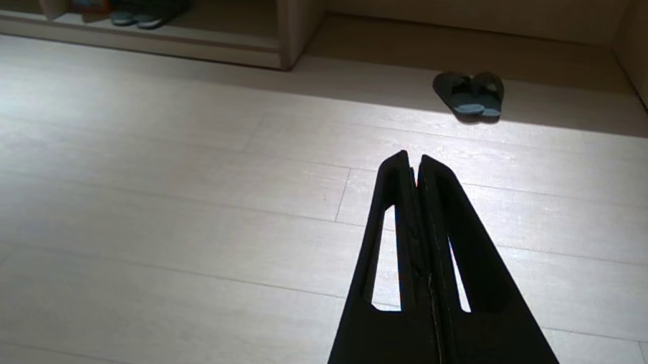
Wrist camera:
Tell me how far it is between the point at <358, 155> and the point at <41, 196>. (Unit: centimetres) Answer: 74.0 centimeters
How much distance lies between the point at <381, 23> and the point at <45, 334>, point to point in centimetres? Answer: 154.0 centimeters
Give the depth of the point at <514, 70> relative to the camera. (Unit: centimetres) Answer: 158.3 centimeters
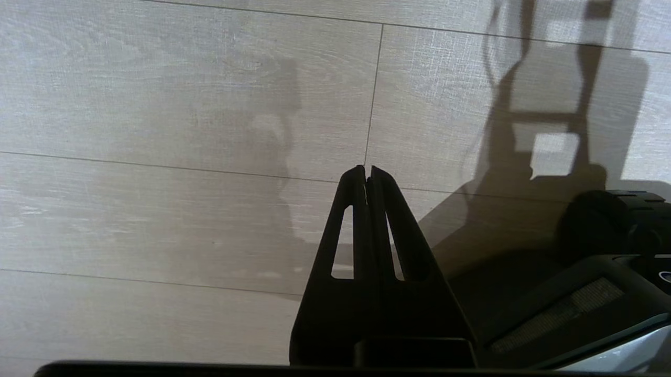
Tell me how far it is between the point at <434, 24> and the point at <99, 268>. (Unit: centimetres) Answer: 59.5 centimeters
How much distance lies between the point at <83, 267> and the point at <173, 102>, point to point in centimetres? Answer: 32.2 centimeters
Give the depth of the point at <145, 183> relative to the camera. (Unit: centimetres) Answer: 47.0 centimeters
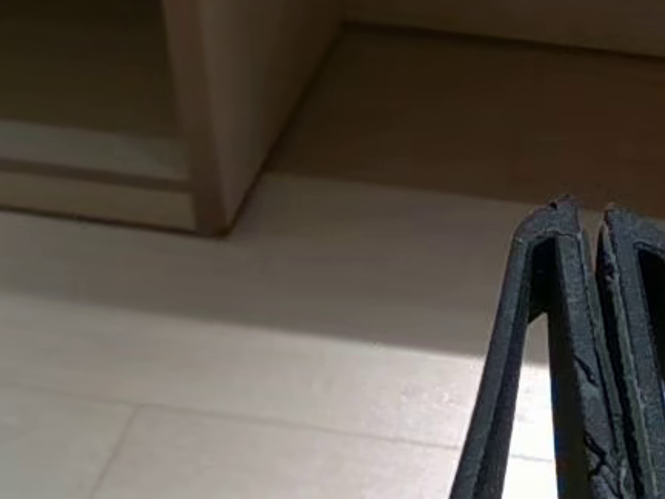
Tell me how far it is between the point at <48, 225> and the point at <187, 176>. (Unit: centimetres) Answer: 18.2 centimeters
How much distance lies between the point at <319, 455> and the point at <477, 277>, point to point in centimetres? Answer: 28.7 centimeters
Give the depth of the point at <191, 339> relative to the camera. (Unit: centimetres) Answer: 105.8 centimeters
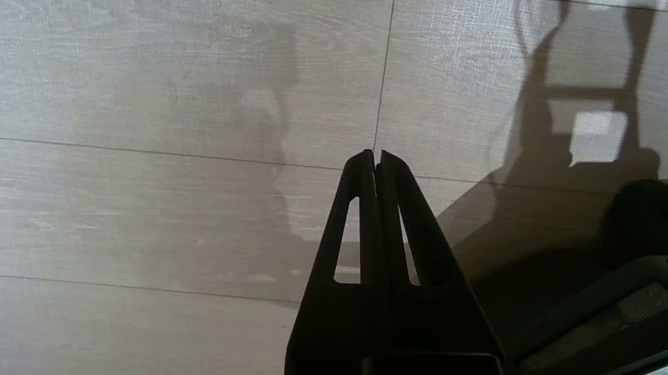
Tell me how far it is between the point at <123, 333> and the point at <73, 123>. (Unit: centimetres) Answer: 31.4 centimeters
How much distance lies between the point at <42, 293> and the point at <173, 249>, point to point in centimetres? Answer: 21.3 centimeters
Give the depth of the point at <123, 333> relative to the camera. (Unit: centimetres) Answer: 58.4 centimeters
